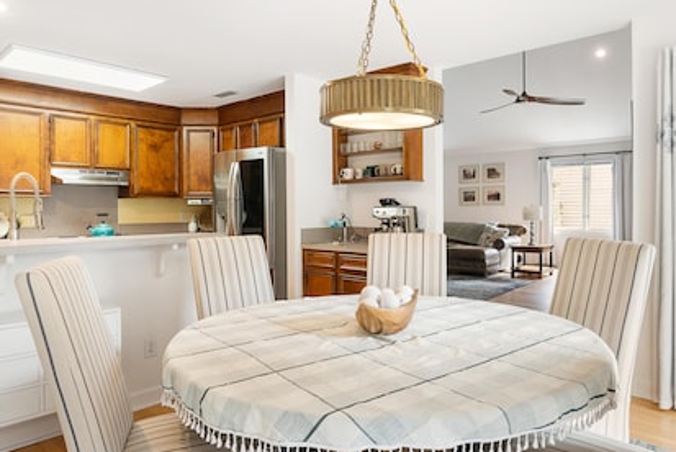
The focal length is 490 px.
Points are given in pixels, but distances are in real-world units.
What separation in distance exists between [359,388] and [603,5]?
2754mm

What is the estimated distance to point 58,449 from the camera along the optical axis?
8.41 feet

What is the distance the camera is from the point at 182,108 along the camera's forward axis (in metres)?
5.67

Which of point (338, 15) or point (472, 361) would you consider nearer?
point (472, 361)

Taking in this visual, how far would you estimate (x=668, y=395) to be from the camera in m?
2.80

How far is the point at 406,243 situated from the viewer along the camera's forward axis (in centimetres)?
272

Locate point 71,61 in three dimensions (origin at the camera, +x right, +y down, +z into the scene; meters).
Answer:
(-2.08, -1.29, 3.96)

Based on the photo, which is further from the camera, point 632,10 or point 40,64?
point 40,64

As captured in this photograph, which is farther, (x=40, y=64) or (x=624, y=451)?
(x=40, y=64)

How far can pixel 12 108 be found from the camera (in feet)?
15.0

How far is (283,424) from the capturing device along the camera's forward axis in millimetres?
1066

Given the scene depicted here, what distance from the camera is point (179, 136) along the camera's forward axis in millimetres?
5666

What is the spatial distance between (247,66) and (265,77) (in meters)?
0.36

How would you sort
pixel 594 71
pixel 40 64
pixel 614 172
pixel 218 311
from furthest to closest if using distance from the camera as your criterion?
pixel 614 172
pixel 594 71
pixel 40 64
pixel 218 311

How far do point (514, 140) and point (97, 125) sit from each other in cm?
720

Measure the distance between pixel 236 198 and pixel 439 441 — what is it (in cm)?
382

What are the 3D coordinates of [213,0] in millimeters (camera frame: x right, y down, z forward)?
(-702, -1285, 2820)

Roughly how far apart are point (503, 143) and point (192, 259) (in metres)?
8.34

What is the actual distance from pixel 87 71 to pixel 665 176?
438 centimetres

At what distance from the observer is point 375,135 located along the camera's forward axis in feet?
14.8

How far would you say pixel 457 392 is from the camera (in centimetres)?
115

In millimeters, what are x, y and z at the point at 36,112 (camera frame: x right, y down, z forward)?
(-2766, -1057, 4702)

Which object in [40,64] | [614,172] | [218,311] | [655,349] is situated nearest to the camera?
[218,311]
